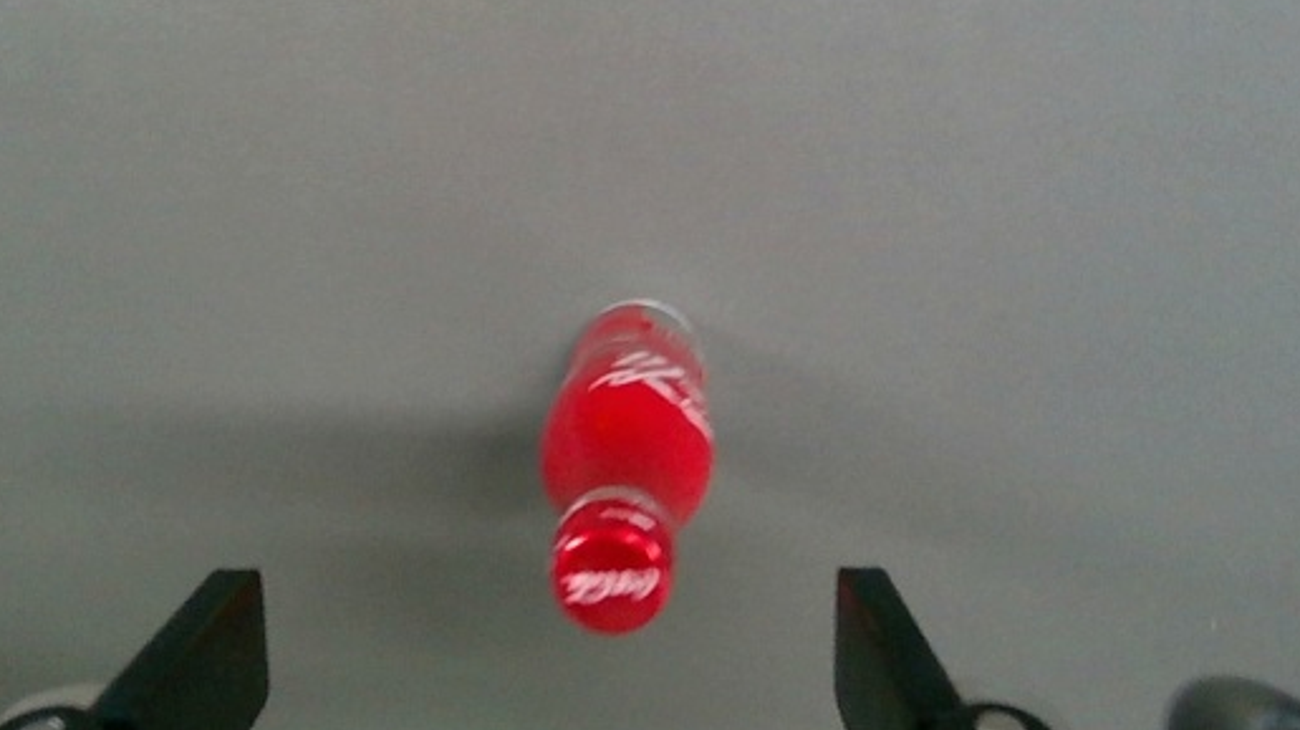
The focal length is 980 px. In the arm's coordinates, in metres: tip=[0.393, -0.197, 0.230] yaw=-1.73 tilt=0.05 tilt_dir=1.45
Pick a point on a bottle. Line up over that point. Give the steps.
Bottle: pixel (624, 430)
Where the gripper would land: (588, 392)
Offset right in the image ≈ 0.011 m
Offset up in the image ≈ -0.005 m
Image right, in the arm's axes = (cos(yaw), sin(yaw)) = (cos(-1.73), sin(-1.73)) = (-0.159, -0.987)
Image up, in the arm's axes = (-sin(yaw), cos(yaw)) = (0.987, -0.159)
Move = offset right × image right + offset up × image up = 0.011 × (-0.159, -0.987) + (-0.005) × (0.987, -0.159) = (-0.007, -0.010) m
New position = tip + move = (0.393, -0.197) + (-0.007, -0.010) = (0.386, -0.207) m
Length of the move = √((-0.007)² + (-0.010)²) = 0.012 m
Already lined up (within 0.02 m)? 0.012 < 0.02, so yes
